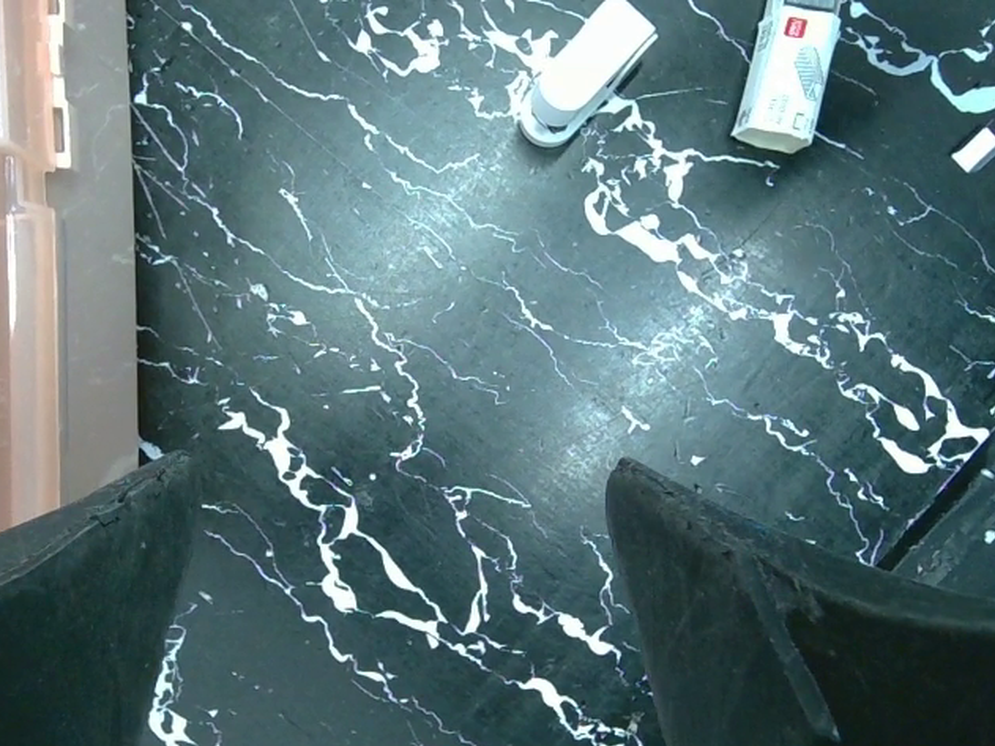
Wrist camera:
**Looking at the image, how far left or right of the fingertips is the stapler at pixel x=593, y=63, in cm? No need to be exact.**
8 cm right.

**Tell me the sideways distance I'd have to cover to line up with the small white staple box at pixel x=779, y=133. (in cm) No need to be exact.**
16 cm right.

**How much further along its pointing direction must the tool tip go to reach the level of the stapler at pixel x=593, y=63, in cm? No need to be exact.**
19 cm.

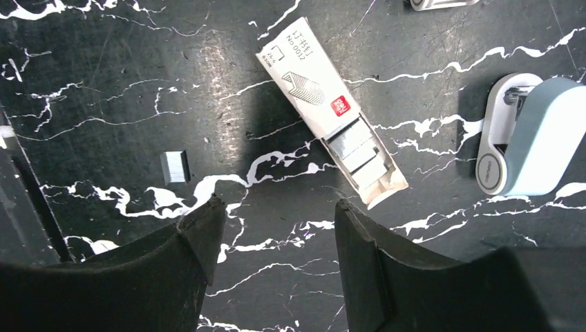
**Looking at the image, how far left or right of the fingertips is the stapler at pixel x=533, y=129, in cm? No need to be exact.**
12 cm right.

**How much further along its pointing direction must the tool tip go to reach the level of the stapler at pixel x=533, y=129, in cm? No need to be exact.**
2 cm.

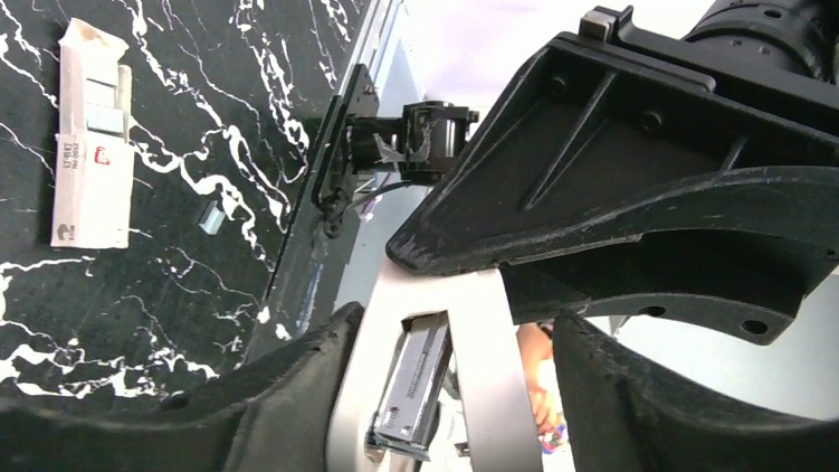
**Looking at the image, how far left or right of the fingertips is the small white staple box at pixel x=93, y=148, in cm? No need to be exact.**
18 cm left.

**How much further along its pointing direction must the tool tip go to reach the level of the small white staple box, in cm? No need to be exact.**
10 cm.

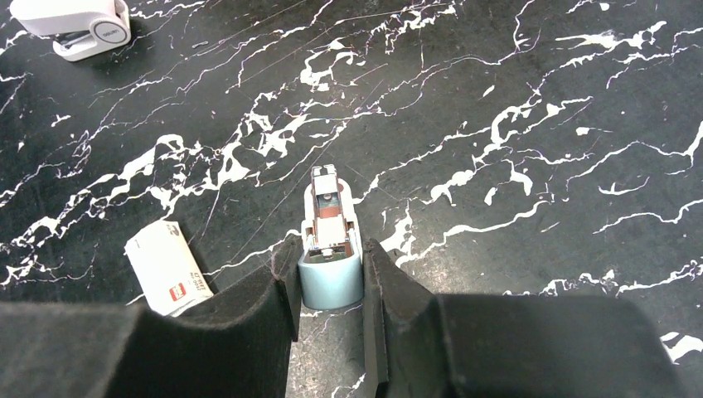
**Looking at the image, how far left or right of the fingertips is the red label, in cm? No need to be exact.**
9 cm left.

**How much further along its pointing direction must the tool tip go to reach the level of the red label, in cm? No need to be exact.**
1 cm.

